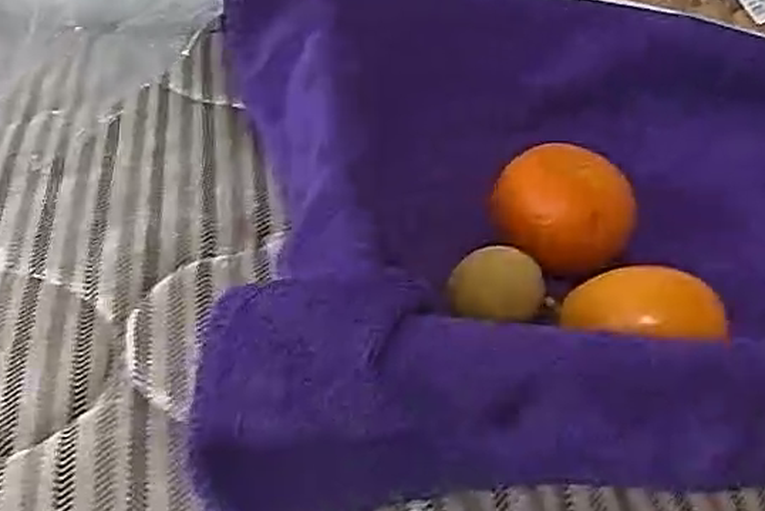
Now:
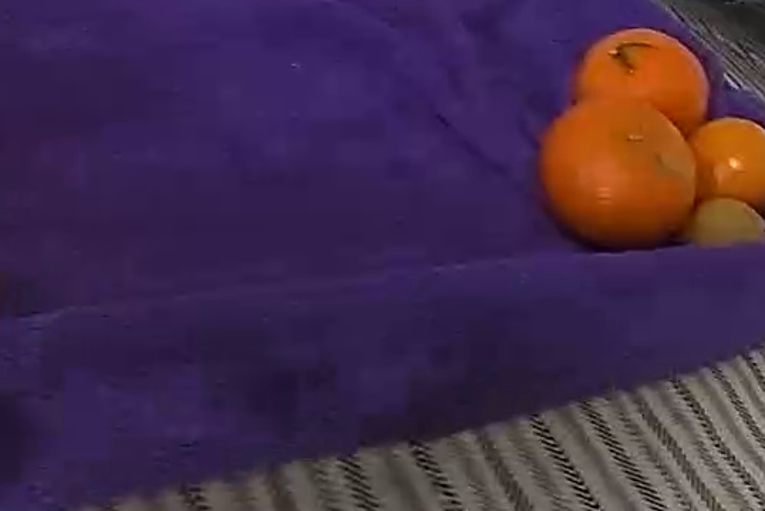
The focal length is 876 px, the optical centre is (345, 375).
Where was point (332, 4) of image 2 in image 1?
out of view
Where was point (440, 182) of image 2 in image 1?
out of view
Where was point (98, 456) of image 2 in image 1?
out of view
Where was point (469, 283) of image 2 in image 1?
out of view
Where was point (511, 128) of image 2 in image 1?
out of view
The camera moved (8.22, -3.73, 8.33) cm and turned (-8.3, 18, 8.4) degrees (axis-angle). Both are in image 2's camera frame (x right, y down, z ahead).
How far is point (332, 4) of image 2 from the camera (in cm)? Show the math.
In image 1: out of view, so can't triangulate
Estimated depth ~ 26.0 cm
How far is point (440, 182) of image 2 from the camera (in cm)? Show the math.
In image 1: out of view, so can't triangulate
Estimated depth ~ 22.4 cm
